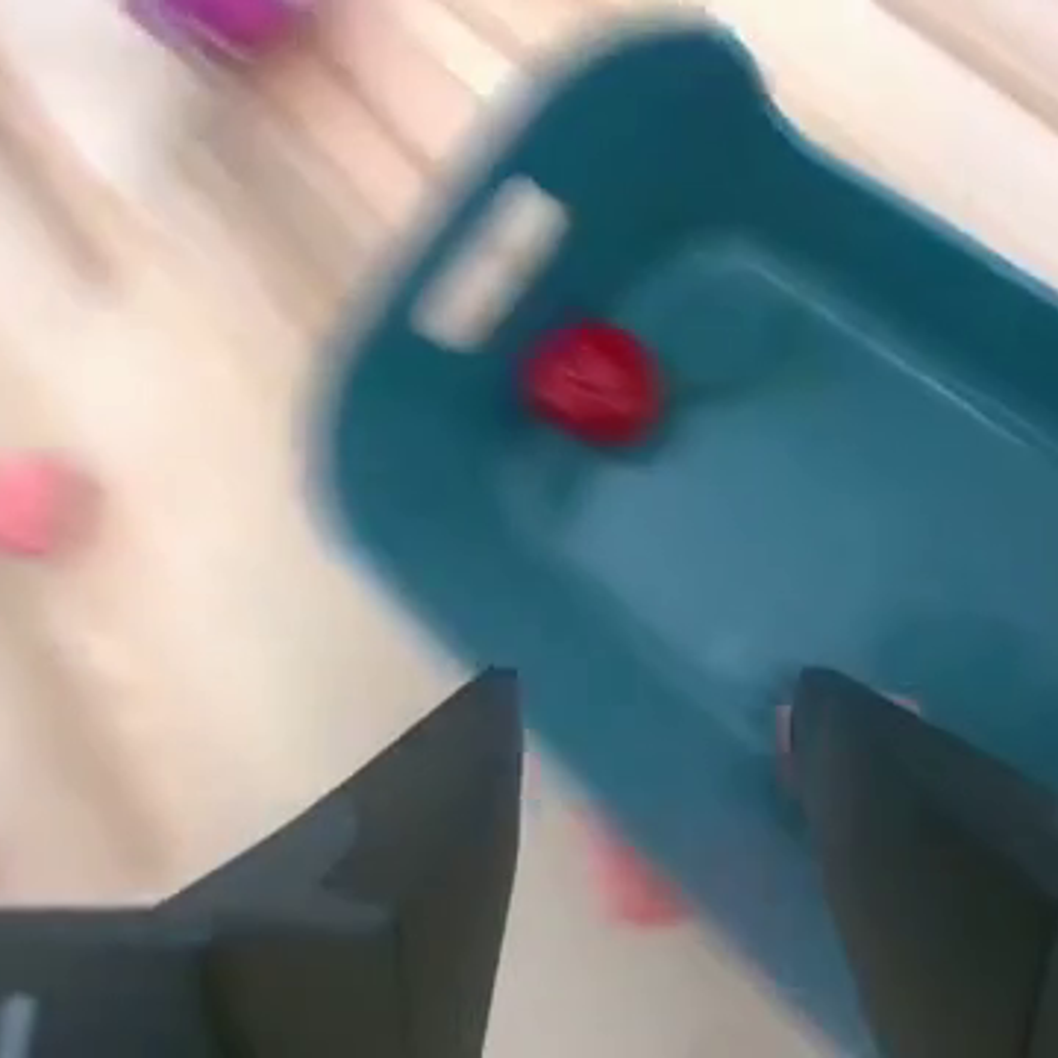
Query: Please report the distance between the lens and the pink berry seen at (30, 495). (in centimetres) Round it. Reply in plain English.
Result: The distance between the lens and the pink berry seen at (30, 495) is 25 cm.
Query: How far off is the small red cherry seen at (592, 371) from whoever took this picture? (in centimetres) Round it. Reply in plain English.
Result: The z-distance from the camera to the small red cherry seen at (592, 371) is 19 cm.
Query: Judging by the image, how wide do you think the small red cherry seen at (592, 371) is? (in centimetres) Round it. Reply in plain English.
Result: The estimated width of the small red cherry seen at (592, 371) is 3 cm.
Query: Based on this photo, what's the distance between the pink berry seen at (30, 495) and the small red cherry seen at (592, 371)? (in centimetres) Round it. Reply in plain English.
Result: The segment joining the pink berry seen at (30, 495) and the small red cherry seen at (592, 371) has a length of 16 cm.
